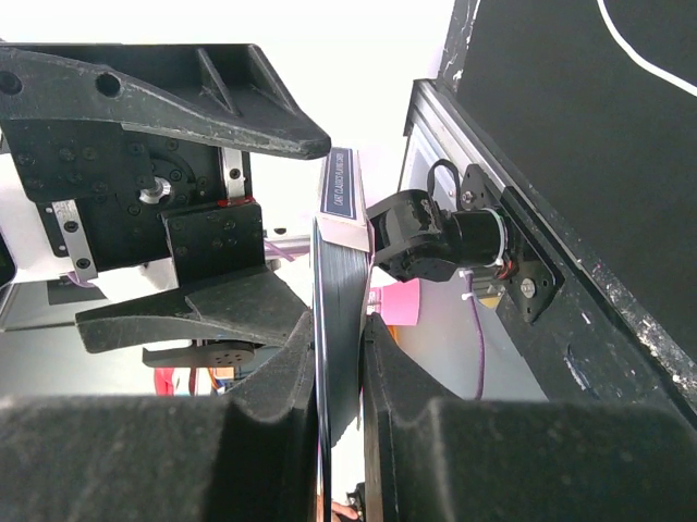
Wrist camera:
From where the picture was taken, the spot at (444, 286) is about 63.7 centimeters away.
The spot at (454, 45) has a depth from the camera of 53.2 centimeters.
Comparing how far the spot at (508, 318) and the spot at (279, 58) are from the camera, the farther is the spot at (279, 58).
The spot at (59, 358) is at a depth of 269.0 centimeters.
The camera is separated from the spot at (554, 101) by 37.1 centimeters.
Looking through the camera, the spot at (459, 63) is about 52.8 centimeters away.
The spot at (59, 358) lies at a distance from the spot at (459, 63) of about 305.2 centimeters.
